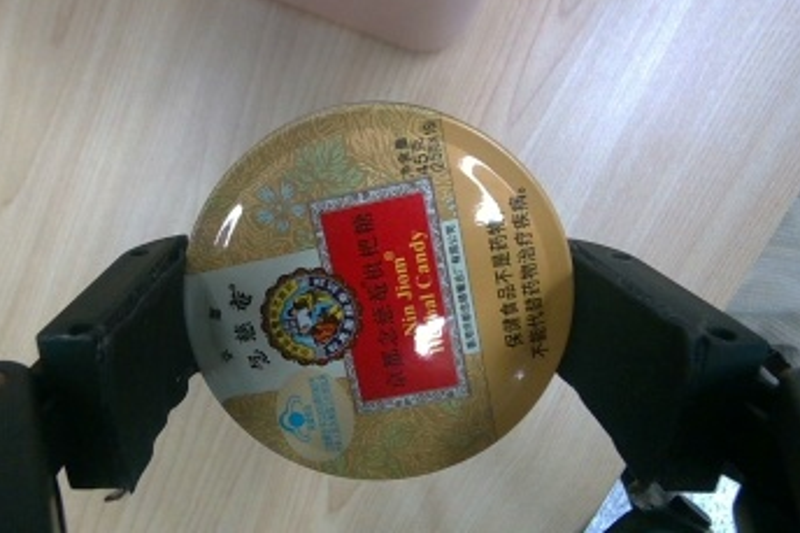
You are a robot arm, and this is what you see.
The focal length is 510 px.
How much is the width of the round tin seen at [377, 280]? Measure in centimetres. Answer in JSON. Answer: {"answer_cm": 6.8}
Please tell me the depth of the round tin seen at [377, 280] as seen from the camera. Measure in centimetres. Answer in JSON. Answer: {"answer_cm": 8.7}
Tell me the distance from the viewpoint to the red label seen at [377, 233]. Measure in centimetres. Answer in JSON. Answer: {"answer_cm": 8.5}
